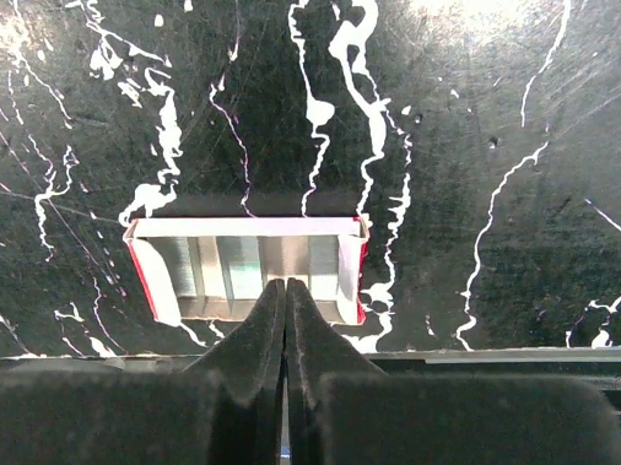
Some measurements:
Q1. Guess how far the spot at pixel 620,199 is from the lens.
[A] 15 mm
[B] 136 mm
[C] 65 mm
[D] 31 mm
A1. B

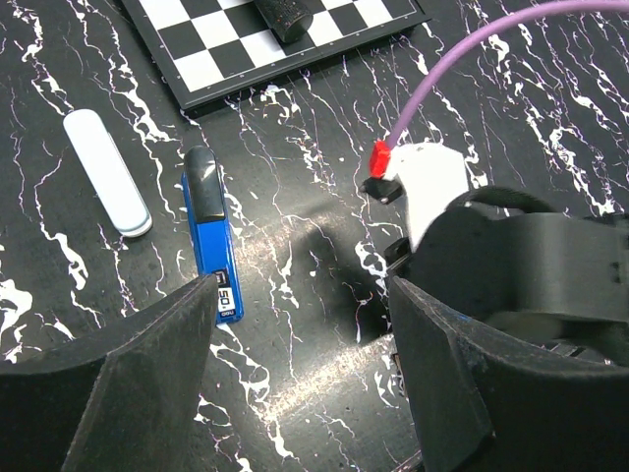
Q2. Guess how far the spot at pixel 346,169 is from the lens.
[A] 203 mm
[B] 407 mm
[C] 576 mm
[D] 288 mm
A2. B

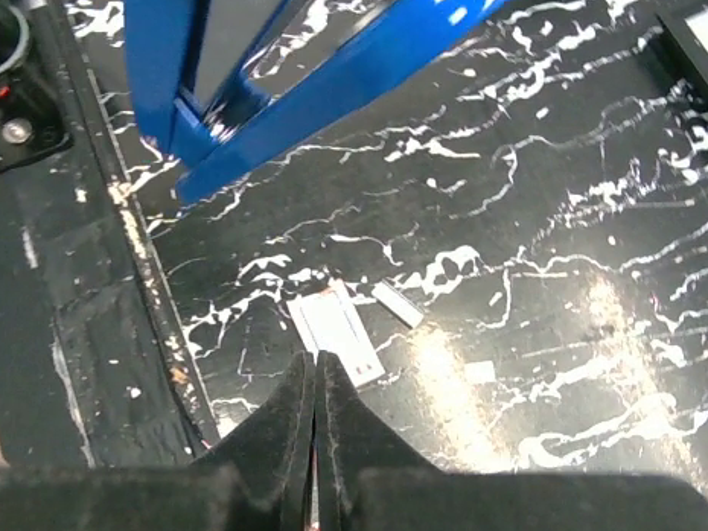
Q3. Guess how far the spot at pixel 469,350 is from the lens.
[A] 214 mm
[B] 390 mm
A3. B

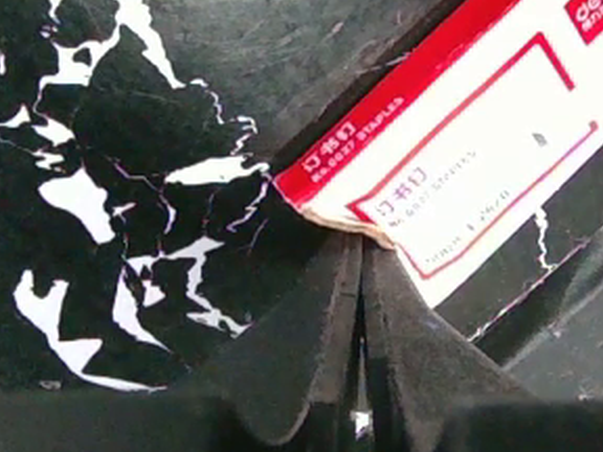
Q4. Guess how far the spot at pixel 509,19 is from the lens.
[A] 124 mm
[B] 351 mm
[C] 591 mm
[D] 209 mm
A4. A

